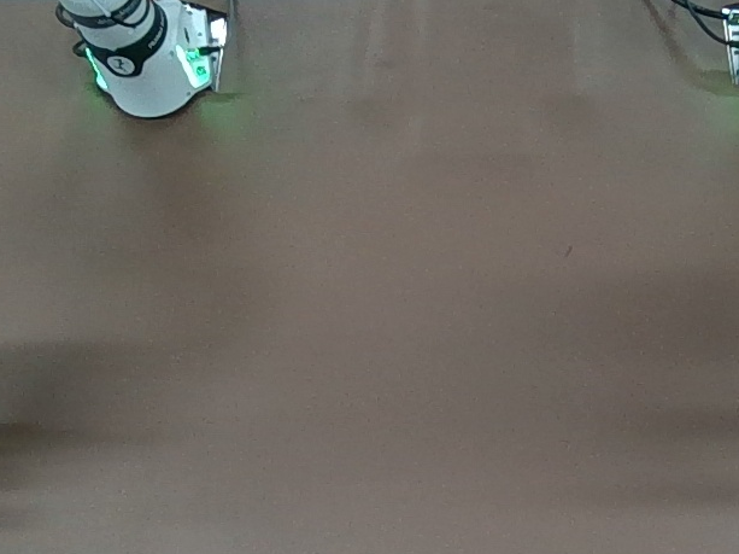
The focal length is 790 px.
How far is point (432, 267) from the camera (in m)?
1.19
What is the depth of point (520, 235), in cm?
120.7
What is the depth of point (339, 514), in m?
1.07
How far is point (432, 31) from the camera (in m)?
1.34
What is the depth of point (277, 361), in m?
1.15
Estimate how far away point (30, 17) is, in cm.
137.1
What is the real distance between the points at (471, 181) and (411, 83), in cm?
21.0
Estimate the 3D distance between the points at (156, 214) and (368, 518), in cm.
58.8
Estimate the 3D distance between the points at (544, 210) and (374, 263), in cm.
27.2
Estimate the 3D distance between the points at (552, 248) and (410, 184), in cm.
24.4
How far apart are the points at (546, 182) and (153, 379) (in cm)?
65.5
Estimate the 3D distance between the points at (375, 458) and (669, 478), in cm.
40.0
